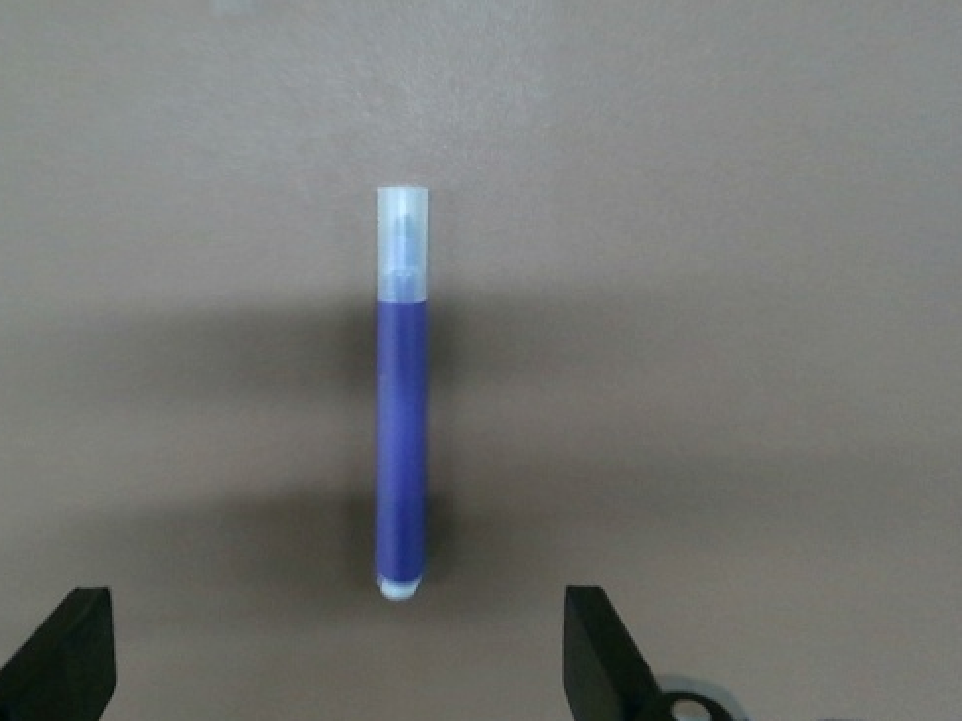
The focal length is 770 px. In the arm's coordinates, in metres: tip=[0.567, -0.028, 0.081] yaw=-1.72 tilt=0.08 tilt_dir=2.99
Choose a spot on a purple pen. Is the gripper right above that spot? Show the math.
Purple pen: at (403, 420)
Going straight down, the gripper lands at: (356, 462)
Gap right in the image ≈ 0.015 m
Gap up in the image ≈ 0.015 m
Image right, in the arm's axes = (cos(yaw), sin(yaw)) = (cos(-1.72), sin(-1.72)) = (-0.149, -0.989)
Image up, in the arm's axes = (-sin(yaw), cos(yaw)) = (0.989, -0.149)
Move = gap right × image right + gap up × image up = 0.015 × (-0.149, -0.989) + 0.015 × (0.989, -0.149) = (0.013, -0.017) m
New position = tip + move = (0.567, -0.028) + (0.013, -0.017) = (0.580, -0.045) m
Length of the move = √(0.013² + (-0.017)²) = 0.021 m
Lined up (within 0.02 m)? 0.021 ≥ 0.02, so no
